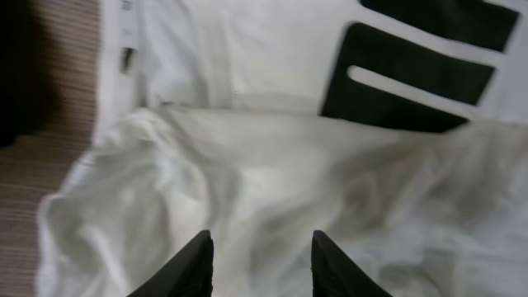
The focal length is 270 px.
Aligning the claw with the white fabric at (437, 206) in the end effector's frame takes 9.9 centimetres right and 2.4 centimetres down.
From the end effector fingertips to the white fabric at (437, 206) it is 11.4 centimetres.
